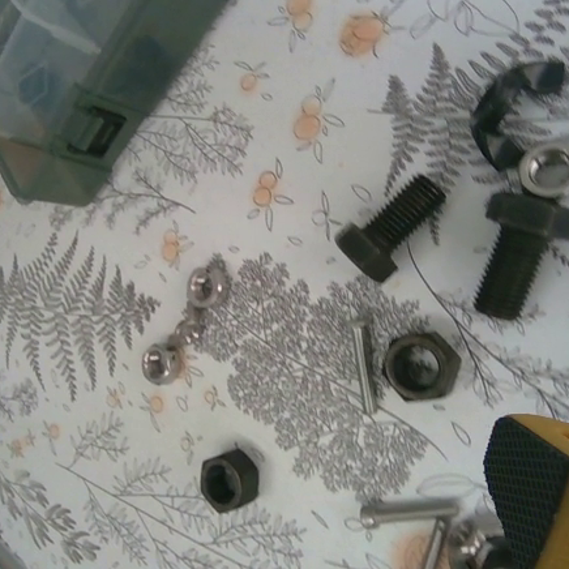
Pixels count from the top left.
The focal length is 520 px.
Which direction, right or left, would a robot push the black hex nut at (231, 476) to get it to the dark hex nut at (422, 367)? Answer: Right
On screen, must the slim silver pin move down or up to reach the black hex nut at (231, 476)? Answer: Down
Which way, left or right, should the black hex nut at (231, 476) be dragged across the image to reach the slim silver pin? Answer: Right
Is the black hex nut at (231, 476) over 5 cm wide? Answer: No
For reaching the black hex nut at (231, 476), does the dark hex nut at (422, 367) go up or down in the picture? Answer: Down
